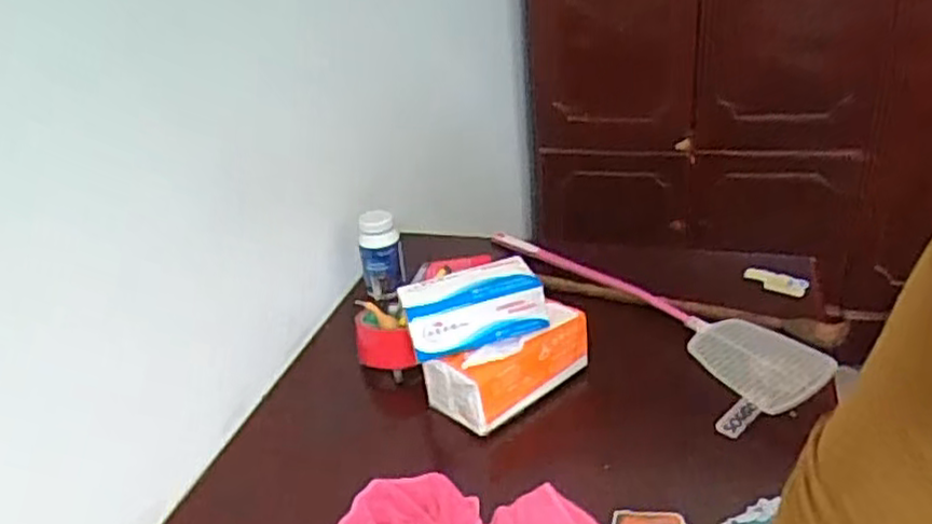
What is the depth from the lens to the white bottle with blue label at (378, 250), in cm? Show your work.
Edge pixels: (375, 210), (387, 300)
Physical span across the line of sight ≈ 11.9 cm
Span in pixels = √((387 − 375)² + (300 − 210)²) = 91 px
Focal length ≈ 780 px
Distance from the camera = focal length × physical span ÷ span in pixels = 780 × 11.9 ÷ 91 = 102.0 cm
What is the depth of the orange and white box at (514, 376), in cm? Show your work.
Edge pixels: (428, 405), (587, 323)
Physical span across the line of sight ≈ 19.0 cm
Span in pixels = √((587 − 428)² + (405 − 323)²) = 179 px
Distance from the camera = focal length × physical span ÷ span in pixels = 780 × 19.0 ÷ 179 = 82.8 cm
